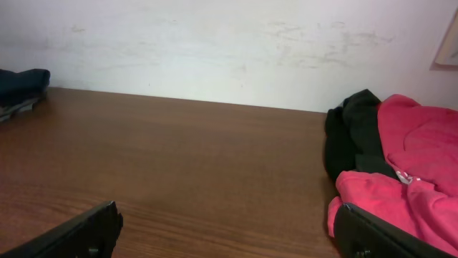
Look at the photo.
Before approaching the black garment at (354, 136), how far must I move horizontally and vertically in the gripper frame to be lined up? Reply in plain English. Shift 244 mm right and 129 mm down.
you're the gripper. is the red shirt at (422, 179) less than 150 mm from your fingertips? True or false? False
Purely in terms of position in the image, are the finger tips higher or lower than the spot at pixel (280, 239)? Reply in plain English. The finger tips are higher in the image.
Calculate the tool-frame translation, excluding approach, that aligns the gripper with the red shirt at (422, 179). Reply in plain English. Move the gripper 268 mm right and 124 mm down.
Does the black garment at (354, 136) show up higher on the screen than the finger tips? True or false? True.
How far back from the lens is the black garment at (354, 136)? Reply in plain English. It's roughly 447 mm from the lens.
